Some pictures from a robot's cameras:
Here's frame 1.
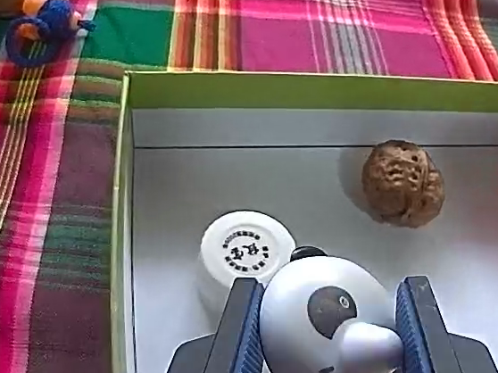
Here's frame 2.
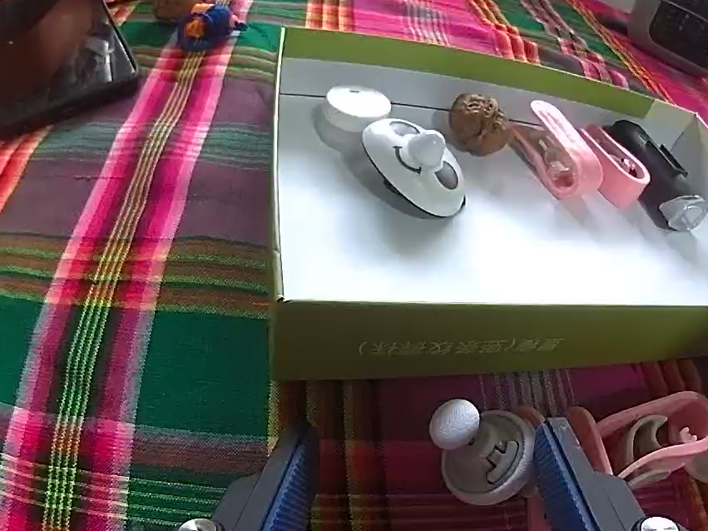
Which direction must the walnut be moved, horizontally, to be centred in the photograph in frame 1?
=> Left
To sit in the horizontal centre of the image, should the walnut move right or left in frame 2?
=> Left
